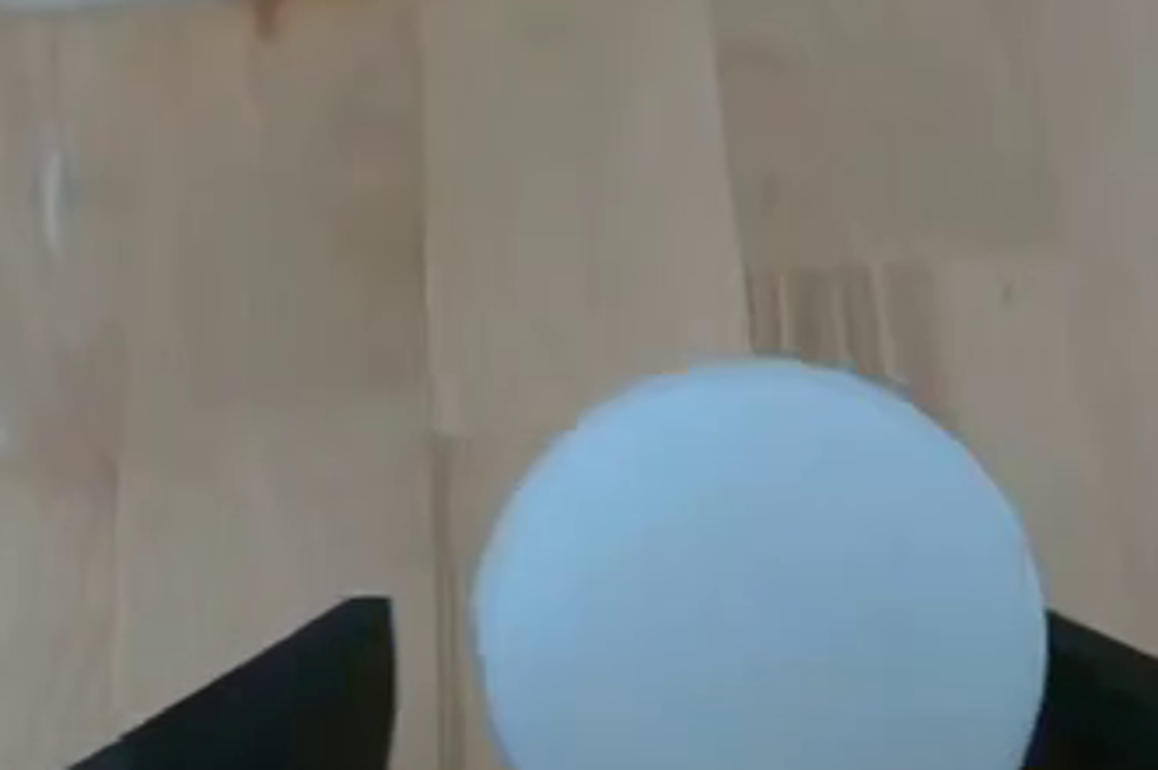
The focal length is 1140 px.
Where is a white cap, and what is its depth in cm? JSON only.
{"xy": [760, 600], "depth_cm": 8.9}
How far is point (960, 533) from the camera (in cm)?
8.9
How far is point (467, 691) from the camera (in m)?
0.153
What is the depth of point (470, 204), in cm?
17.3
